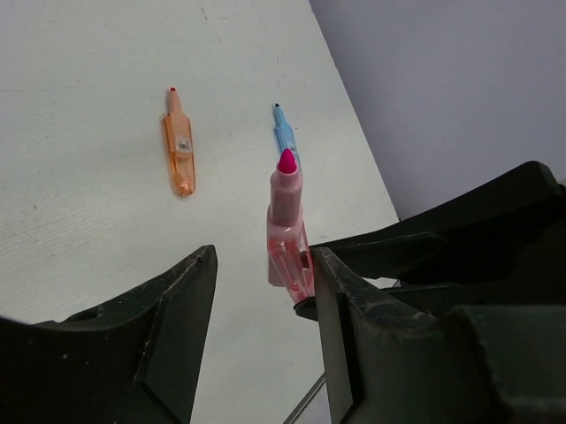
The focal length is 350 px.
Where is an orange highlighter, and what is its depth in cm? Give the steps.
Pixel: (175, 123)
Opposite edges: (172, 87), (186, 196)
Span in pixels = √((186 − 172)² + (196 − 87)²) = 110 px
Real span ≈ 11.7 cm
Depth = focal length × real span / span in pixels = 350 × 11.7 / 110 = 37.2 cm
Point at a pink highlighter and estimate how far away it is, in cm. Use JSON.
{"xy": [289, 271], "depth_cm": 14.3}
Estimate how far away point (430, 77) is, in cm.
59.9
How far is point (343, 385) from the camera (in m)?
0.082
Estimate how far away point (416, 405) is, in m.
0.048
